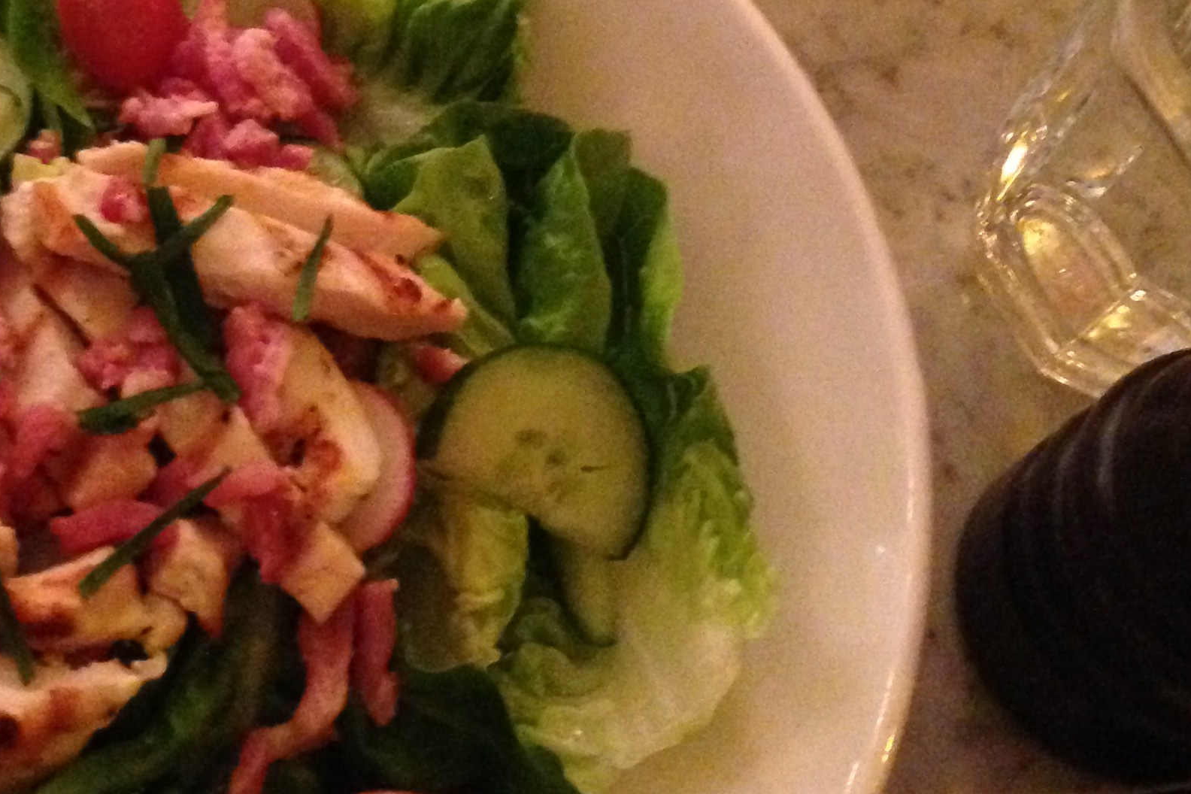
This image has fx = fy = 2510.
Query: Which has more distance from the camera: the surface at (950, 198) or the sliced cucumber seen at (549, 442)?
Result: surface at (950, 198)
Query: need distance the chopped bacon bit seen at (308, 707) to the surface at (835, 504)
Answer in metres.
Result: 0.097
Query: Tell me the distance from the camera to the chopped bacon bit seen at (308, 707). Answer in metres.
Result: 0.413
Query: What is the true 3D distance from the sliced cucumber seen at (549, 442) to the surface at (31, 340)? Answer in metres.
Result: 0.091
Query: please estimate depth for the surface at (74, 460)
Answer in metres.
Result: 0.425
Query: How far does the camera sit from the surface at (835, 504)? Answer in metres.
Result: 0.432
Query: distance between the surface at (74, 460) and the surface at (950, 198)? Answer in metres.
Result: 0.212
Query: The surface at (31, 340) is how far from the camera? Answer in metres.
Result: 0.437
